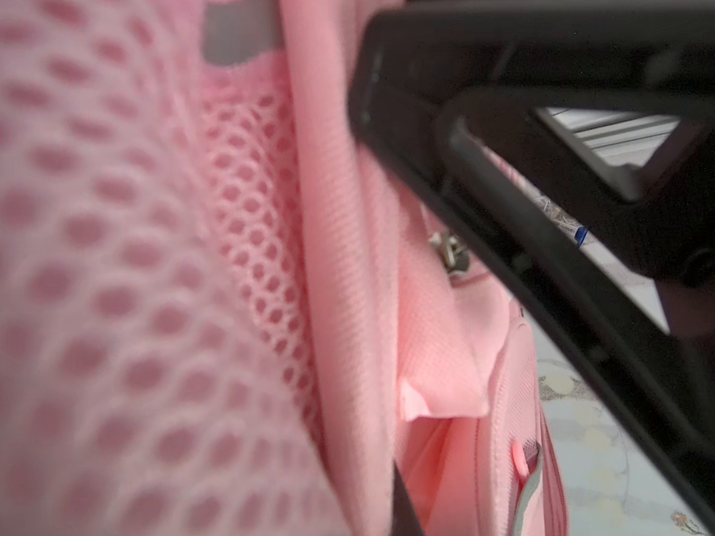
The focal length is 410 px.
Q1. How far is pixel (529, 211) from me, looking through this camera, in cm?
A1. 6.7cm

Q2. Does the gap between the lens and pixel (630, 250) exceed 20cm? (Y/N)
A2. N

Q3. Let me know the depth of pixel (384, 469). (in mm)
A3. 72mm

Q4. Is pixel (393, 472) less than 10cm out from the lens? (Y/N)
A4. Y

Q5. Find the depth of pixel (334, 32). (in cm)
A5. 6.2cm

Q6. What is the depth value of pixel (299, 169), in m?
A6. 0.065m

